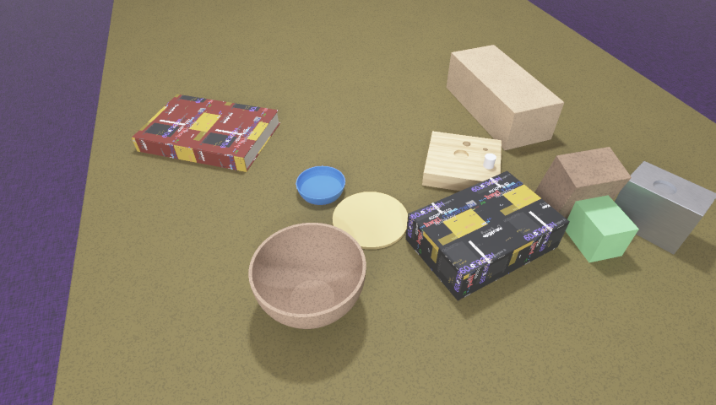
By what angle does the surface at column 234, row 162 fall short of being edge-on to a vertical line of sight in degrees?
0°

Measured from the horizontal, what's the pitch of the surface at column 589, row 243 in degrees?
90°

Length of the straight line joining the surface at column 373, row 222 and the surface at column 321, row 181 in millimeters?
102 millimeters

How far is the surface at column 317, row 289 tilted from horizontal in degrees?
0°

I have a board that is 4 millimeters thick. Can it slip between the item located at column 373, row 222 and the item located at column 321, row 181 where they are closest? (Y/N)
Y

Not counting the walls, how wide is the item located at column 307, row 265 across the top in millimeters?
107 millimeters

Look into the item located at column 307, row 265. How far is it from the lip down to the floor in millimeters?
56 millimeters

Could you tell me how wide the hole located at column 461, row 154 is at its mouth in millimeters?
20 millimeters

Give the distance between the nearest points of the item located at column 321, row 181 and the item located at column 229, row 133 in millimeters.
81 millimeters

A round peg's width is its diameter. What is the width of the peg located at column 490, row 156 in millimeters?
14 millimeters

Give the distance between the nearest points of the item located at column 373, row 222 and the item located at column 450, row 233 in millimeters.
5 millimeters

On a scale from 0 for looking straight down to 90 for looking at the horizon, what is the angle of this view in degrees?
45°

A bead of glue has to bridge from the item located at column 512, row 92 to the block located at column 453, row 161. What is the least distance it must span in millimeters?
11 millimeters

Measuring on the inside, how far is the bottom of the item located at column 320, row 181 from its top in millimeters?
13 millimeters

